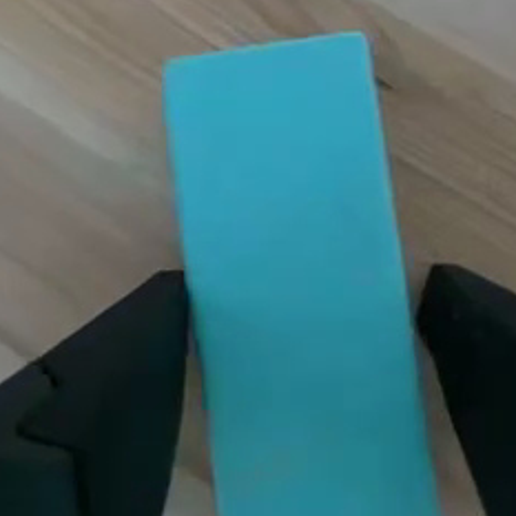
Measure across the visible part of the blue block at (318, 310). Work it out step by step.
True size ≈ 2.8 cm
Edge pixels: (196, 328), (407, 297)
Apparent size = √((407 − 196)² + (328 − 297)²) = 213 px
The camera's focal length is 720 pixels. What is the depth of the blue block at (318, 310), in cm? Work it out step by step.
Depth = focal length × true size ÷ apparent size = 720 × 2.8 ÷ 213 = 9.5 cm
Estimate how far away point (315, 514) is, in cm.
9.5
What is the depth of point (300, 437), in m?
0.095
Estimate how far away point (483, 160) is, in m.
0.104
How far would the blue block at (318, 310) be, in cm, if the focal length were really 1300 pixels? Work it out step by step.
Depth = focal length × true size ÷ apparent size = 1300 × 2.8 ÷ 213 = 17.1 cm
